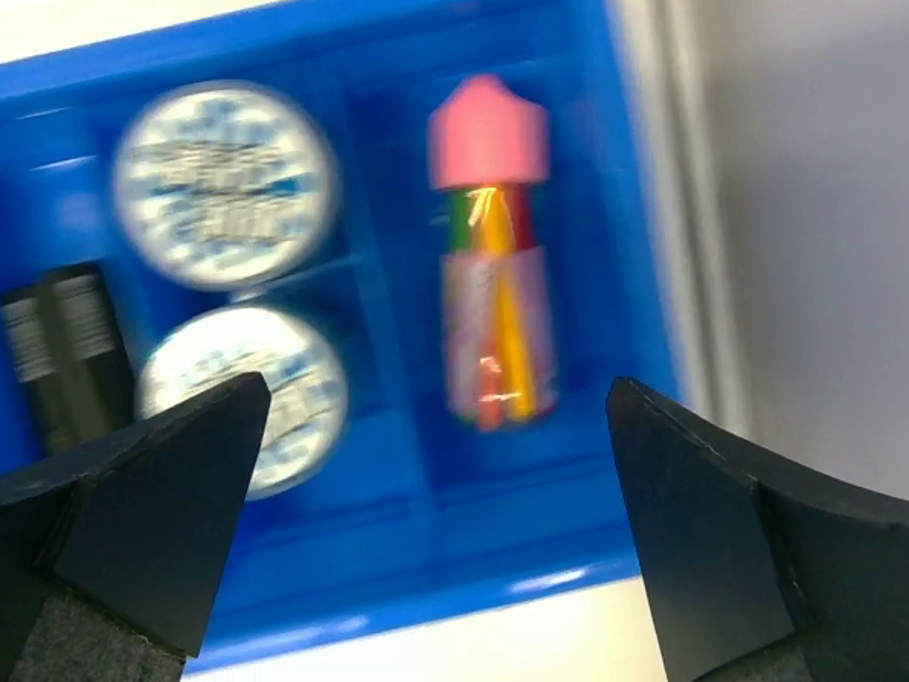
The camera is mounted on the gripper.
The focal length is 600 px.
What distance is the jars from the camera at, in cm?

18.6 cm

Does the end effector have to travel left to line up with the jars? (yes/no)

yes

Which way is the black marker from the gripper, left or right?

left

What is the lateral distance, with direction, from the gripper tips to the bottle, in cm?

right 1.6 cm

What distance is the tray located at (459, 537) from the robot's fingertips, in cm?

10.4 cm

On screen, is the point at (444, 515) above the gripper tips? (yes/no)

no

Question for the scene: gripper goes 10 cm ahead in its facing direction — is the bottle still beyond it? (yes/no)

no

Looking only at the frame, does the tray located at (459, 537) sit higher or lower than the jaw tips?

lower

